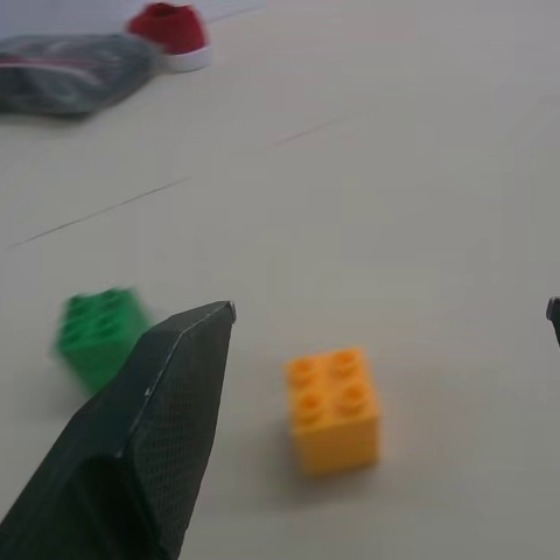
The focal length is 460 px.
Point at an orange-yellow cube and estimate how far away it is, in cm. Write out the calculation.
Position in the image: (330, 385)
Edge pixels: (322, 354), (344, 469)
Apparent size = √((344 − 322)² + (469 − 354)²) = 117 px
Actual size ≈ 4.3 cm
Depth = focal length × actual size / apparent size = 460 × 4.3 / 117 = 16.9 cm
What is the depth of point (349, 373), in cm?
15.8
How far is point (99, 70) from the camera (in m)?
0.453
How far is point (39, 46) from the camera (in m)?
0.451
